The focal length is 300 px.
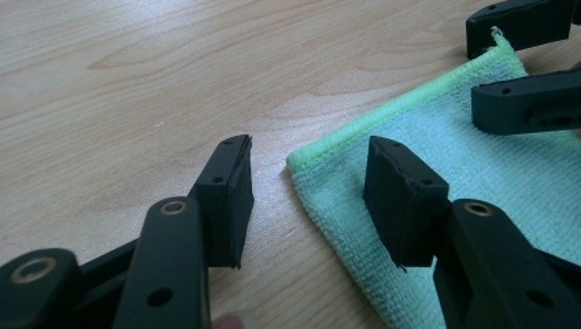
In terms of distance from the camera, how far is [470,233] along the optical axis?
6.1cm

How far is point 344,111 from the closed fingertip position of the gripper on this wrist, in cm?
3.5

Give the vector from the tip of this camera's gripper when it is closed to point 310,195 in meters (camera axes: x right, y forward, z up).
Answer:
(-0.003, -0.009, -0.009)

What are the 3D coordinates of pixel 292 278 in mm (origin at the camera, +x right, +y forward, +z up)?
(1, 102, -39)

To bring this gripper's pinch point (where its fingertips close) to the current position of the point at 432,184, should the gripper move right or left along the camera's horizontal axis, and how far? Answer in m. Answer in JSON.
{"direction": "right", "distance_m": 0.024}

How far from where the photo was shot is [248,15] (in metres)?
0.144

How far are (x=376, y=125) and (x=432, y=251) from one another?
52 mm

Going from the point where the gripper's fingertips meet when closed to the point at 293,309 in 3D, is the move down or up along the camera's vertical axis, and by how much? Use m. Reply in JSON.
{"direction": "down", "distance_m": 0.046}

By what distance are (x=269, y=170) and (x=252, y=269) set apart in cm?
3.7

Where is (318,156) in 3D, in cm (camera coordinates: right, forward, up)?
(1.0, 10.2, 0.3)

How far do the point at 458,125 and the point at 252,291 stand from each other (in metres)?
0.103

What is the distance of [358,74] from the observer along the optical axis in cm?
14.1

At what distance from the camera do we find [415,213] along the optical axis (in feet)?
0.236

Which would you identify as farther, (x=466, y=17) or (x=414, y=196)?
(x=466, y=17)

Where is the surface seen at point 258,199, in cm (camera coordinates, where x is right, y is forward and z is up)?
(-1.2, 11.0, -1.3)

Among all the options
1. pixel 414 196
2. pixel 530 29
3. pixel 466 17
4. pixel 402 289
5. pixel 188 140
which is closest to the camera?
pixel 414 196

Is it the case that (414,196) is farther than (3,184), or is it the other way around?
(3,184)

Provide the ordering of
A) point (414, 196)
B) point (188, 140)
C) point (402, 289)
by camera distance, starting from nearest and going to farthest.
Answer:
point (414, 196)
point (402, 289)
point (188, 140)

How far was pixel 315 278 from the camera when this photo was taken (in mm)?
103

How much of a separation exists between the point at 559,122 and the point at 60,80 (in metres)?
0.194

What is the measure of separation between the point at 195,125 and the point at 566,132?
0.523 ft

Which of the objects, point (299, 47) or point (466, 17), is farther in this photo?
point (466, 17)

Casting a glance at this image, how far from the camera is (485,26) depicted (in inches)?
5.63

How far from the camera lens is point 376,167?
0.301 feet

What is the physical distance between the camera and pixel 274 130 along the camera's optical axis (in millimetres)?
122

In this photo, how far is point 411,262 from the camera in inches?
3.03

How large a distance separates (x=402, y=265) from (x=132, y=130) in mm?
104
